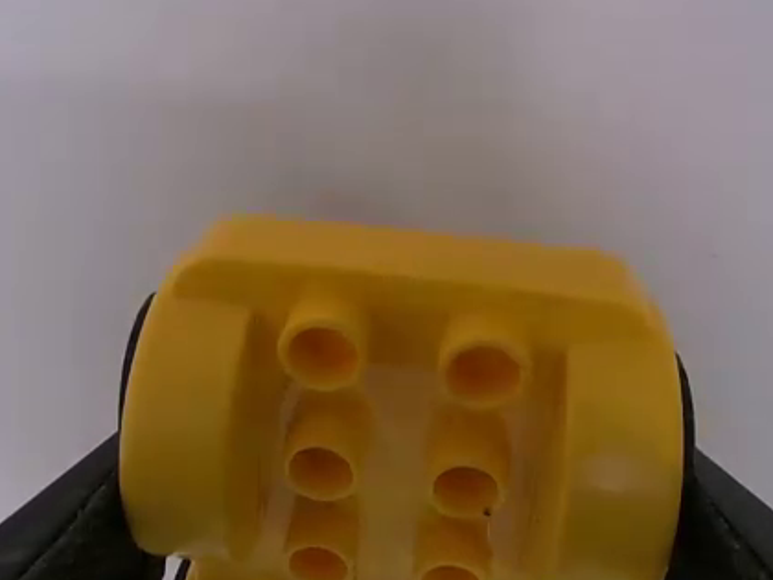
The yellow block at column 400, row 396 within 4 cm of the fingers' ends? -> yes
